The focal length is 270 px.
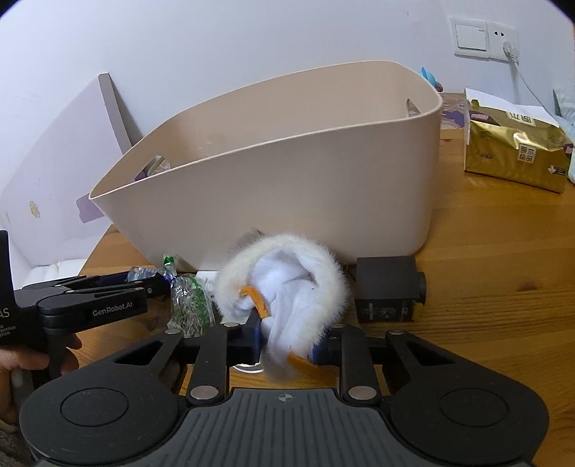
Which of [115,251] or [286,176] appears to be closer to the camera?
[286,176]

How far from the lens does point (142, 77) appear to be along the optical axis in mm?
487

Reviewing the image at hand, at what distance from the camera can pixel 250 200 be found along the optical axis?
6.13 inches

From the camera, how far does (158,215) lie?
17.9 centimetres

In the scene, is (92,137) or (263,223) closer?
(263,223)

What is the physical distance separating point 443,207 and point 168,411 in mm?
257

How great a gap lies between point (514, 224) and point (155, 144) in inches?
16.02

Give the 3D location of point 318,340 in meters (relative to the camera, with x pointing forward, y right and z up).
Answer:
(0.102, 0.013, -0.035)

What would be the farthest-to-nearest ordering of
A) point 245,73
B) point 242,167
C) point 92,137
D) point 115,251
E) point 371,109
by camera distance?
1. point 92,137
2. point 245,73
3. point 115,251
4. point 371,109
5. point 242,167

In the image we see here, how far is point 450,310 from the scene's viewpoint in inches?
6.17

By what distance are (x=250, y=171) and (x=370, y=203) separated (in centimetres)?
6.9

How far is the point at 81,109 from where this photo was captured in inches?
19.54

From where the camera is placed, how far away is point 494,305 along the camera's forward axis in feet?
0.475

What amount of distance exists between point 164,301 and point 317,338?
0.195 metres

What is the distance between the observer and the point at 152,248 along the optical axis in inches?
8.89

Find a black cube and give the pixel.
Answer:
[386,295]

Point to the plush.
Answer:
(288, 287)

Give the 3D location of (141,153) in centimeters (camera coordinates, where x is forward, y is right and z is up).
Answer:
(27.2, -17.2, 11.8)

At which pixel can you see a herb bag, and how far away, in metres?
(189, 305), 0.181 metres

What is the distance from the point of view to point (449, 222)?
0.675 ft
